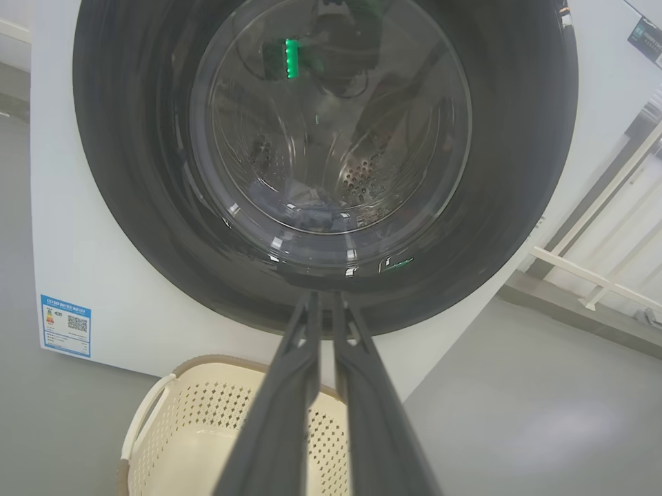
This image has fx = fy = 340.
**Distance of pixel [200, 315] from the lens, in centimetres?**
~46.6 centimetres.

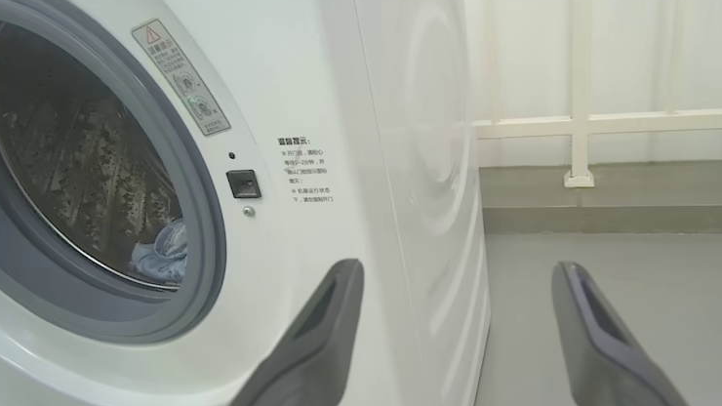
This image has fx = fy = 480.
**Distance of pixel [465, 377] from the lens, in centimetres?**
~63.0 centimetres.

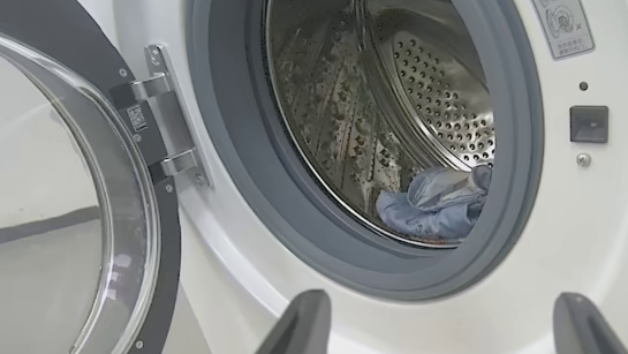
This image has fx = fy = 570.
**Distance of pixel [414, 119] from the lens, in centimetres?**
~84.5 centimetres.

